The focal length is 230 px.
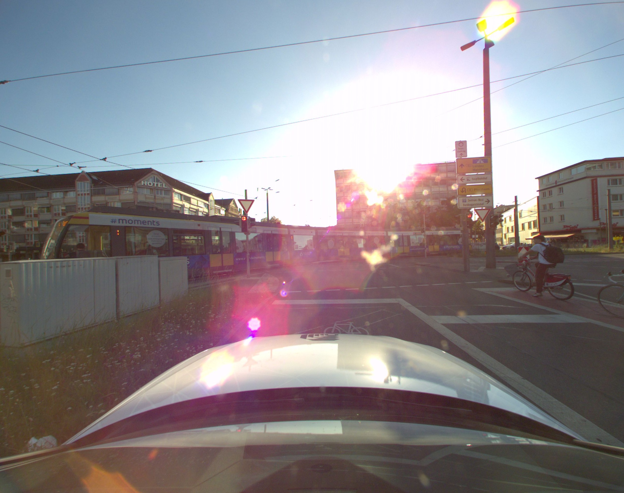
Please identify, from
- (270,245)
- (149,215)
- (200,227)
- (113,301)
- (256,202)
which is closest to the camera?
(113,301)

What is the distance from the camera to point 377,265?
17.6m

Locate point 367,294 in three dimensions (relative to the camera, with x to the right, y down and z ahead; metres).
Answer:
(1.62, 1.54, 7.45)

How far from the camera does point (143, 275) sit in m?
4.64

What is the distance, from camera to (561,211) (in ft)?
159

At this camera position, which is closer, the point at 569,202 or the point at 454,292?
the point at 454,292

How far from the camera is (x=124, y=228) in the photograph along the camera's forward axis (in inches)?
432

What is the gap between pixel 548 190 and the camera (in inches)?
2014

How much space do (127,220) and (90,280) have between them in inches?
271

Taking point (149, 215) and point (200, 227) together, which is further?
point (200, 227)

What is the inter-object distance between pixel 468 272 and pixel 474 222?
40374 millimetres

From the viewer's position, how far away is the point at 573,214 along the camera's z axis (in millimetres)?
45695

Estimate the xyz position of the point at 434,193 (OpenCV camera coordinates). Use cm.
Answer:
(2675, -1161, 5291)

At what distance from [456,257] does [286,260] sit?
1649 centimetres

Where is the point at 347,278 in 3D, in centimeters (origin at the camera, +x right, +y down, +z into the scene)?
(145, 157, 1107)

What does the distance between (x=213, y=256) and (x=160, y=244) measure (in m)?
2.60

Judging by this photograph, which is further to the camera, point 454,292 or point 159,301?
point 454,292

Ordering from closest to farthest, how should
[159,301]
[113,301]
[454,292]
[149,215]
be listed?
[113,301], [159,301], [454,292], [149,215]

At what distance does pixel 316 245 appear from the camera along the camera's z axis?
20.5 metres

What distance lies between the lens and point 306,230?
19.9m

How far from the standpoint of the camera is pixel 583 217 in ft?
144

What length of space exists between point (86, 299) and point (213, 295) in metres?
2.09

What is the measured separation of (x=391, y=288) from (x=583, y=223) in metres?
59.8
